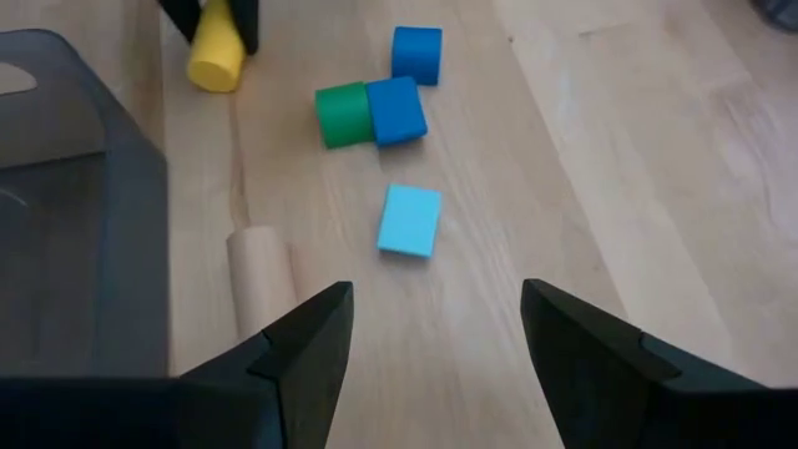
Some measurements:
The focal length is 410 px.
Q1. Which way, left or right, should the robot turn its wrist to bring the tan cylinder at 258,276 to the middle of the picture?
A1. left

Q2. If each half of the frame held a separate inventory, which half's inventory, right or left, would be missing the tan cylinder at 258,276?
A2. right

